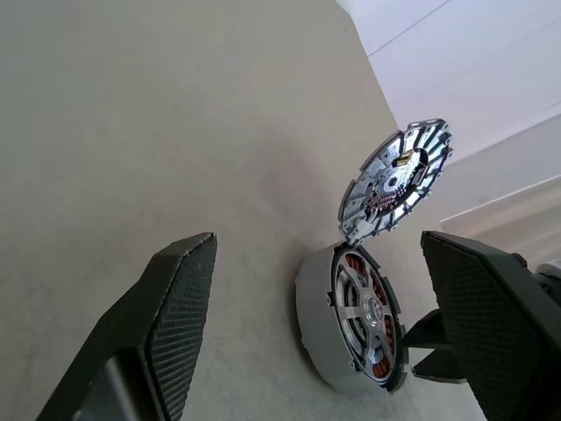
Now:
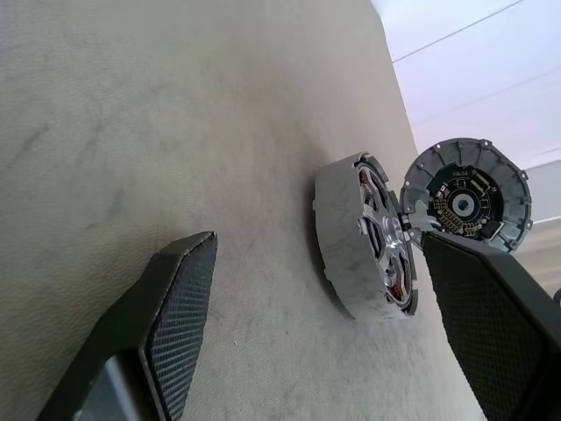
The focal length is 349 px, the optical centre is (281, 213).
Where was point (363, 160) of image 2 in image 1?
moved
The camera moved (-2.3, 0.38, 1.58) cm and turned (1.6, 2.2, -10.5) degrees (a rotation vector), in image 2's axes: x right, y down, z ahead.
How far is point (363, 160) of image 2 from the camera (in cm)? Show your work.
Match in image 1: it moved, so can't triangulate
Estimated depth ≈ 19.8 cm
